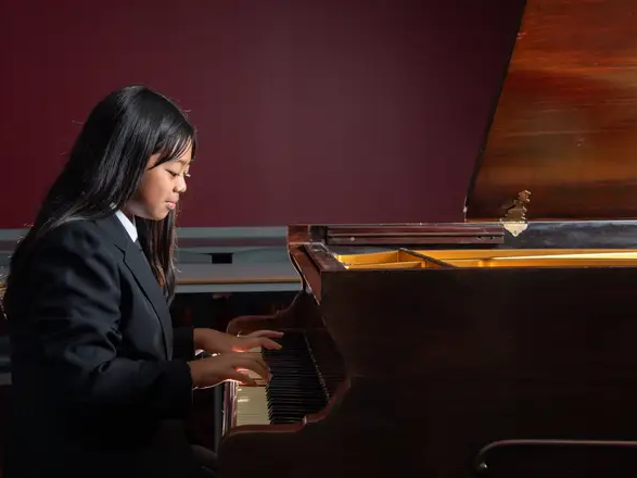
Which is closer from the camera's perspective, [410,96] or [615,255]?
[615,255]

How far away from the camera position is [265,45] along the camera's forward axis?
11.3ft

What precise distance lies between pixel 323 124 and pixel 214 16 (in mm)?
720

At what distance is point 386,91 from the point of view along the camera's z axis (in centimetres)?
354

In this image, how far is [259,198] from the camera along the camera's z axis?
349cm

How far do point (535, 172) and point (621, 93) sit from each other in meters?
0.24

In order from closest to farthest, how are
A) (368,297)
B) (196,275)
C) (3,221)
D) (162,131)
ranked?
(368,297)
(162,131)
(196,275)
(3,221)

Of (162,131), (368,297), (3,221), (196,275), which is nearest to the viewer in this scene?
(368,297)

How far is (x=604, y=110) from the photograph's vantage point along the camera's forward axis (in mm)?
1535

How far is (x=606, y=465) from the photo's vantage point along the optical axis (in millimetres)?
929

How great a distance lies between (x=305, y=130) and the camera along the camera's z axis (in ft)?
11.5

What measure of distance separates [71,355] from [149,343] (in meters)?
0.18

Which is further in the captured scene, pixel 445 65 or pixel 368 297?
pixel 445 65

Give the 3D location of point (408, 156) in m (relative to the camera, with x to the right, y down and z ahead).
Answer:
(0.45, -0.41, 3.58)

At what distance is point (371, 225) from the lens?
5.68 feet

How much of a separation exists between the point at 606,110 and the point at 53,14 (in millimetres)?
2635

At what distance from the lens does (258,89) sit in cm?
346

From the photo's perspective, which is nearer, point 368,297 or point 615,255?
point 368,297

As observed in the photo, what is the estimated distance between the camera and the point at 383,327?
916 millimetres

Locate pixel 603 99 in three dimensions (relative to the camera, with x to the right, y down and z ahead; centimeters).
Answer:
(60, -29, 152)

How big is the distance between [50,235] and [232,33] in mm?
2510

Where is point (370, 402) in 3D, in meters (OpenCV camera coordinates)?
(0.07, 0.21, 0.91)

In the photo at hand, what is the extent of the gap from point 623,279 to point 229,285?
1904mm
